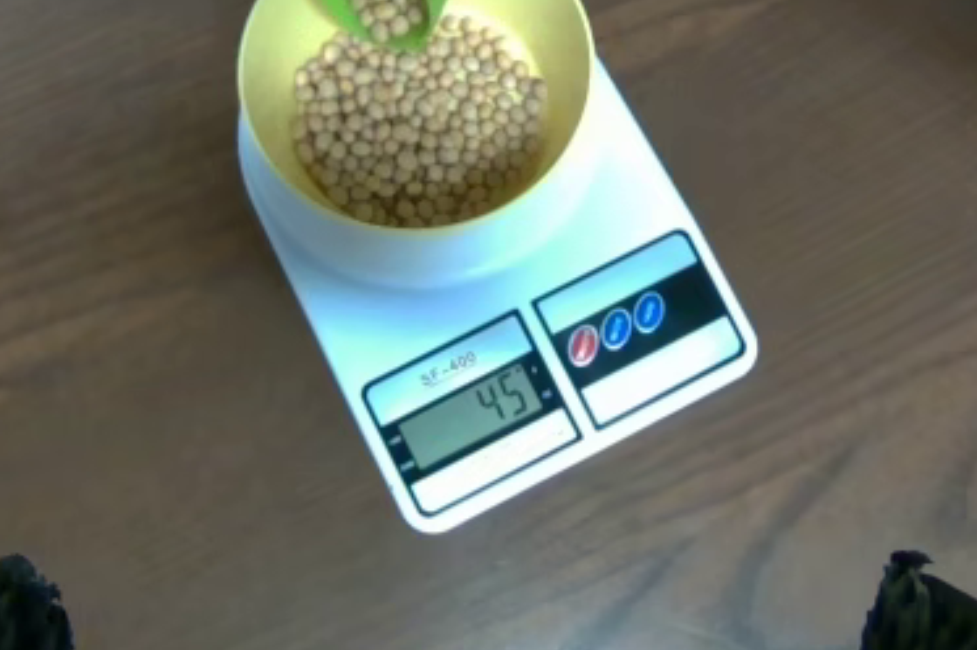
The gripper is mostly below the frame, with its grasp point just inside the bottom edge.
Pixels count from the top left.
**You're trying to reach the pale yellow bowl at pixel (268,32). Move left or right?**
The pale yellow bowl at pixel (268,32) is positioned to the gripper's left.

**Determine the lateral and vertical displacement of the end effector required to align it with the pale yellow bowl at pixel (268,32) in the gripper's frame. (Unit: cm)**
Aligning the claw with the pale yellow bowl at pixel (268,32) in gripper coordinates takes 7.0 centimeters left and 3.2 centimeters up.

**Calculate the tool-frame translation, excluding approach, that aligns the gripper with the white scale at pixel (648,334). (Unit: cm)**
The in-plane displacement from the gripper axis to the white scale at pixel (648,334) amounts to 6.9 centimeters right and 7.7 centimeters down.

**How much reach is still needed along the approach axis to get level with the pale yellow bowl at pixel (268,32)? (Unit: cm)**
The fingertips would draw level with the pale yellow bowl at pixel (268,32) after a forward move of 23.9 centimeters.

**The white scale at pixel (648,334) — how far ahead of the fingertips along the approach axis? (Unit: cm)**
Along the tool axis, the white scale at pixel (648,334) sits beyond the tool tip by 22.2 centimeters.

